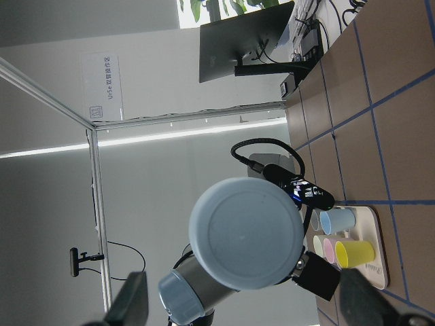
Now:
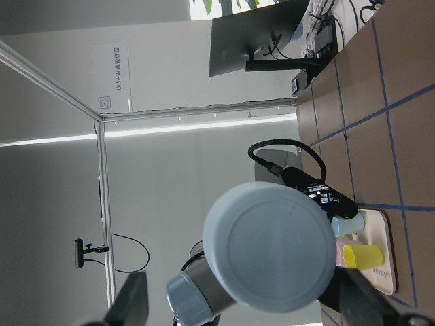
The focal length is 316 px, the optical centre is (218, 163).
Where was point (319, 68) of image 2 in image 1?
[306, 71]
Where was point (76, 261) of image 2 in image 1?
[71, 270]
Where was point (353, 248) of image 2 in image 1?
[344, 245]
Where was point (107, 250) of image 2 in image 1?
[102, 258]
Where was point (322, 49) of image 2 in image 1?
[308, 52]
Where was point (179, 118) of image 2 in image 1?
[170, 124]
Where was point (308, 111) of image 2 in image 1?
[297, 113]
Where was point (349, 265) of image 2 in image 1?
[342, 262]
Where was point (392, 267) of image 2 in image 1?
[383, 261]
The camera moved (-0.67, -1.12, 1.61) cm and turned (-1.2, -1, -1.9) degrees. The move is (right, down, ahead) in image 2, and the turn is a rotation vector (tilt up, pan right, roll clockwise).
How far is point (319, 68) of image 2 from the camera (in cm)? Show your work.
Match in image 1: (306, 71)
Lens distortion: small
With the camera's turn undone = (306, 71) rotated by (1.2, 1, 1.9) degrees = (316, 66)
Shift in x = 316 - 319 = -3 px, too small to triangulate
Depth by eye ≈ 120.9 cm
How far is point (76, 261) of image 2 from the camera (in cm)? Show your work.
Match in image 1: (71, 270)
Lens distortion: small
With the camera's turn undone = (71, 270) rotated by (1.2, 1, 1.9) degrees = (75, 257)
Shift in y = 257 - 261 = -4 px, too small to triangulate
Depth by eye ≈ 135.0 cm
